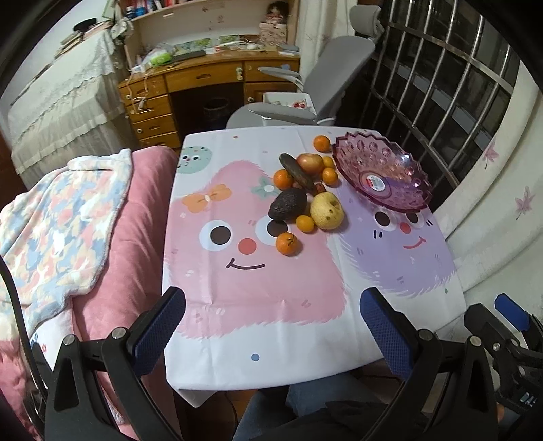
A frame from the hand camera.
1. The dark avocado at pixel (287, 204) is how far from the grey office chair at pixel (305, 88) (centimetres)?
About 89.5 centimetres
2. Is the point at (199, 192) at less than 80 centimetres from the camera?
Yes
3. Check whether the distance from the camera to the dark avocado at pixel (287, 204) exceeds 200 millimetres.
Yes
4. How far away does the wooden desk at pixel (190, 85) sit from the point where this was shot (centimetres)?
About 100.2 centimetres
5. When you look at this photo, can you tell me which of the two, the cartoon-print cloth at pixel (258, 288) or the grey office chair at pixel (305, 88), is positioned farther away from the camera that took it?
The grey office chair
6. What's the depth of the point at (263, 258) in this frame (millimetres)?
About 381 millimetres
